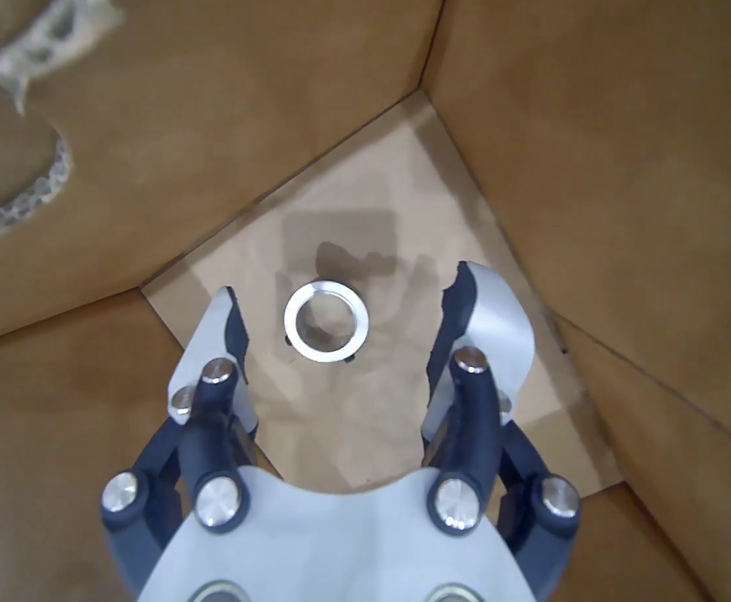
- the spot at (398, 379) distance from viewpoint: 20.8 cm
- distance camera to the spot at (651, 458): 14.4 cm
- distance camera to the spot at (407, 138): 16.5 cm
